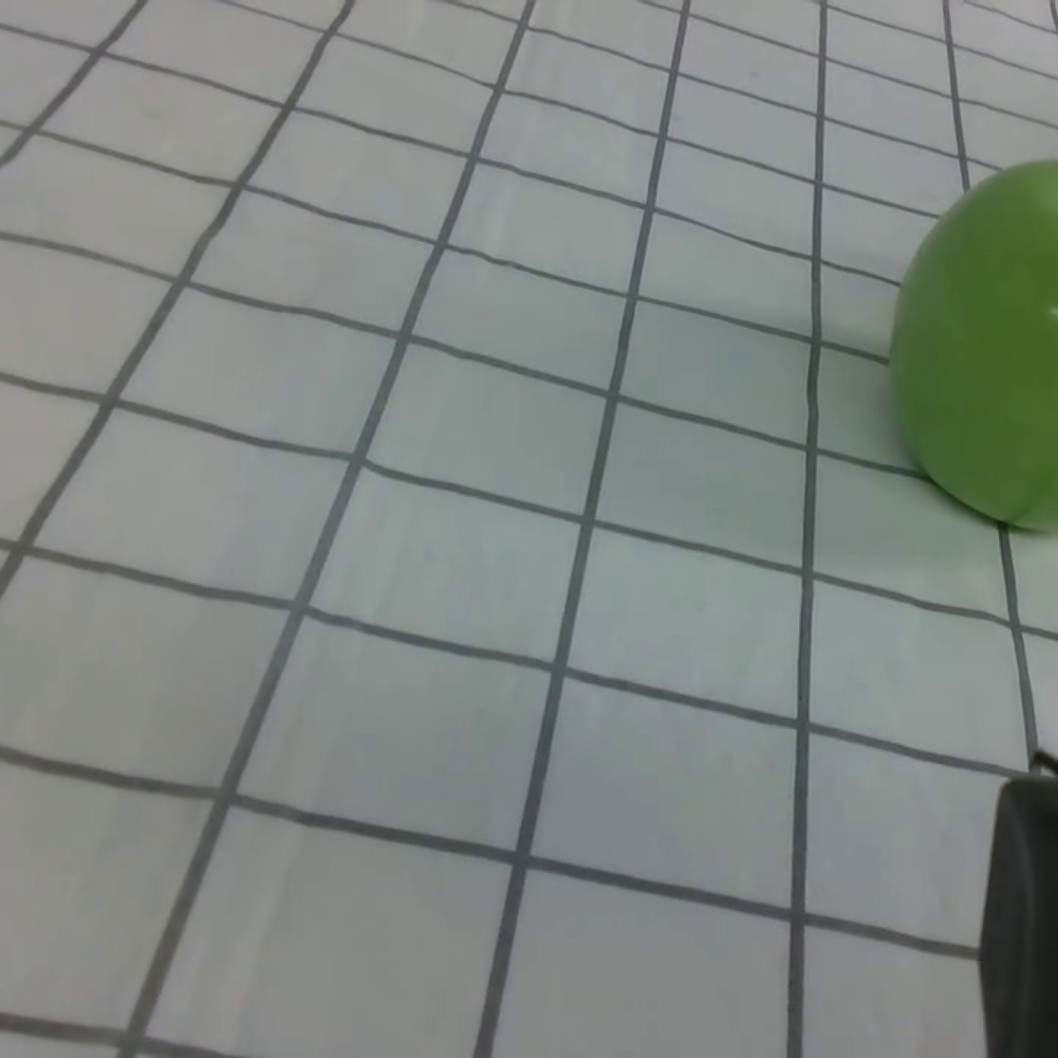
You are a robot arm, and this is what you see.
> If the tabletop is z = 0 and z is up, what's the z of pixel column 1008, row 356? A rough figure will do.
It's 2 inches up.
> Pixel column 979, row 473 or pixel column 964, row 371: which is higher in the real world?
It's pixel column 964, row 371.
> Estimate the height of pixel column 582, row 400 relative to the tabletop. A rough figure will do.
It's 0 inches up.
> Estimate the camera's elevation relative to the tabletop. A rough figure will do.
It's 8 inches up.
